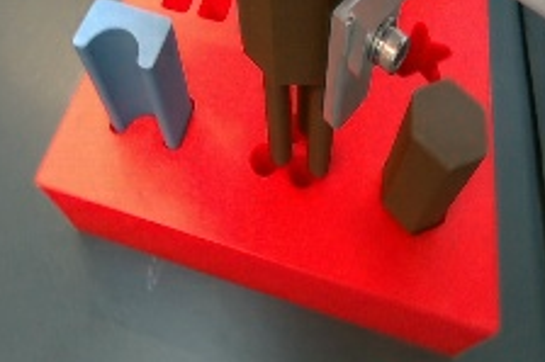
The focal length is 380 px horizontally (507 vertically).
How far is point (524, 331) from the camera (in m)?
0.21
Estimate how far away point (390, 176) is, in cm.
17.6
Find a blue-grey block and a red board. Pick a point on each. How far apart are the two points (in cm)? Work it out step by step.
Blue-grey block: at (130, 54), depth ≈ 17.9 cm
Red board: at (329, 244), depth ≈ 18.2 cm
Gap across the image ≈ 11.6 cm
Depth gap = 18.2 - 17.9 = 0.3 cm
Straight-line distance = sqrt(gap across the image^2 + depth gap^2) = sqrt(11.6^2 + 0.3^2) = 11.6 cm
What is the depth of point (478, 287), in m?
0.17
